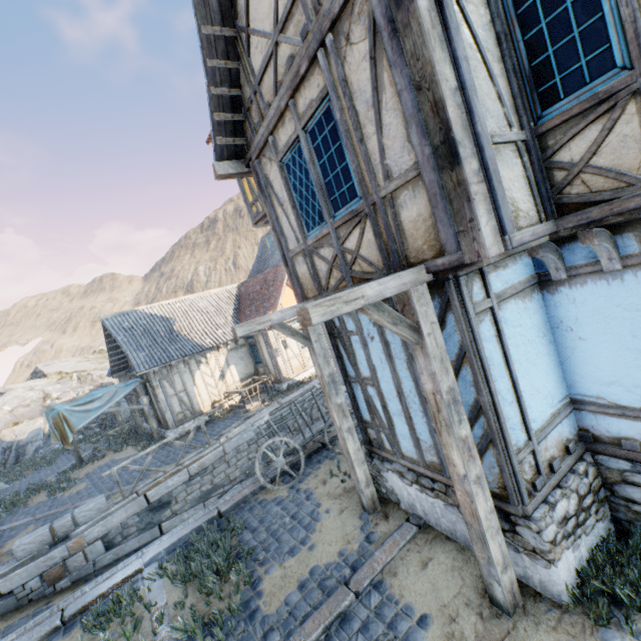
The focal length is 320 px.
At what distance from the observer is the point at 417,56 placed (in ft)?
9.33

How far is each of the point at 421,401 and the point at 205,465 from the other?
9.60 m

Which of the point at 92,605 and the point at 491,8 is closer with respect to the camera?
the point at 491,8

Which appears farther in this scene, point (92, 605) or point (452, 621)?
point (92, 605)

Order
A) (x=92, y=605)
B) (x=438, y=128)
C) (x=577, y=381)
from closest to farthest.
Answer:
(x=438, y=128)
(x=577, y=381)
(x=92, y=605)

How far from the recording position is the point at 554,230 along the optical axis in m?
3.31

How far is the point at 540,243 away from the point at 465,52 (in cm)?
212

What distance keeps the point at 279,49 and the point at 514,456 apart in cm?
600

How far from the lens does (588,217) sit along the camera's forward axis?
309cm

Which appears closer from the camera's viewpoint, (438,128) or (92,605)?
(438,128)

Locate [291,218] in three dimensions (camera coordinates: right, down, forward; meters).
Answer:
(-0.49, -1.76, 5.55)

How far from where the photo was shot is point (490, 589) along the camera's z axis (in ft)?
12.4

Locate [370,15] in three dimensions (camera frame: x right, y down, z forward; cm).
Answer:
(47, -292, 307)

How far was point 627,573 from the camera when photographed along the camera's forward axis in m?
3.56

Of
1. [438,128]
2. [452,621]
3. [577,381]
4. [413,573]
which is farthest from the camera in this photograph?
[413,573]

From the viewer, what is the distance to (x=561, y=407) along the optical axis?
168 inches

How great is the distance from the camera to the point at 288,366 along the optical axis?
17.0m

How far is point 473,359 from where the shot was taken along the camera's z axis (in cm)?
356

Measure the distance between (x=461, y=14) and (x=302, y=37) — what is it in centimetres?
189

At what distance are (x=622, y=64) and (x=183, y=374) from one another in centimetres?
1654

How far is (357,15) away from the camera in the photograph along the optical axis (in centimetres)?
321

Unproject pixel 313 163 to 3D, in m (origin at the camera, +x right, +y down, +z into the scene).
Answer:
(-0.09, -2.23, 4.55)

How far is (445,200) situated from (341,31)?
222 centimetres
